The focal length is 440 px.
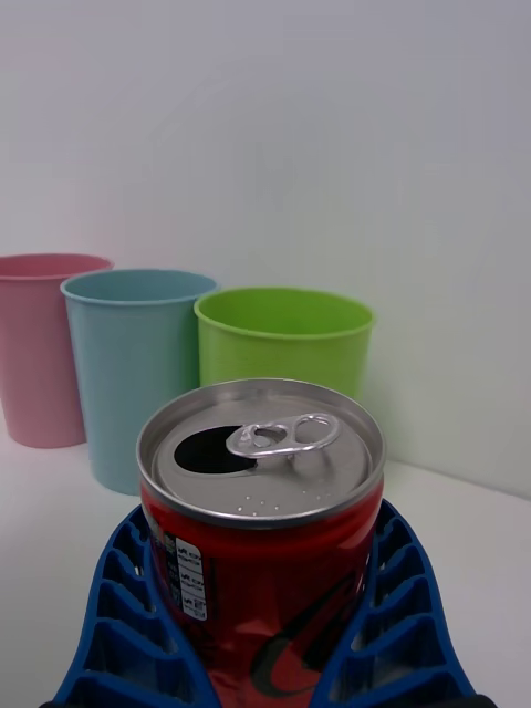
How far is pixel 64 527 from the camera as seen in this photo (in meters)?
0.431

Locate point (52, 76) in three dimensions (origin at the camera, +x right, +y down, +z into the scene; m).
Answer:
(-0.303, -0.408, 0.624)

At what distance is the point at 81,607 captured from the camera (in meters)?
0.350

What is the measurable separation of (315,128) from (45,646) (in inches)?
21.49

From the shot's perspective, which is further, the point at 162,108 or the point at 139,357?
the point at 162,108

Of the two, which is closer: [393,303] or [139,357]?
[139,357]

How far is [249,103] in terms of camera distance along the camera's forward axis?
1.666 ft

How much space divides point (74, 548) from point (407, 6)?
0.605 metres

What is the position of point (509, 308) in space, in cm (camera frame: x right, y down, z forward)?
(26.0, -5.2, 45.1)

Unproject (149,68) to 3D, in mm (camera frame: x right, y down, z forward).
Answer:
(-143, -373, 553)

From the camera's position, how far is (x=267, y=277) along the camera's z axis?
0.567m

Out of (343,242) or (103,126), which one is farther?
(103,126)

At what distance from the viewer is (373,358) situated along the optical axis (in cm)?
53.6

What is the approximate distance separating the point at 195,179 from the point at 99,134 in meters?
0.177

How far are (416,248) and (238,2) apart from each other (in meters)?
0.338

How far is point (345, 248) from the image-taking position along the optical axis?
510 mm

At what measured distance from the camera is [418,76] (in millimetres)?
423

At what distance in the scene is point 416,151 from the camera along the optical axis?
445 mm

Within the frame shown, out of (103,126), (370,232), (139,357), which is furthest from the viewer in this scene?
(103,126)

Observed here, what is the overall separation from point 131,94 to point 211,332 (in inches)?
16.66

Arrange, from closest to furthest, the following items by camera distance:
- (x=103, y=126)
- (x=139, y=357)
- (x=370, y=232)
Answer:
1. (x=139, y=357)
2. (x=370, y=232)
3. (x=103, y=126)

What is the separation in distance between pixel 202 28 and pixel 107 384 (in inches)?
16.92

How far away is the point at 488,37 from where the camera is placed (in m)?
0.390
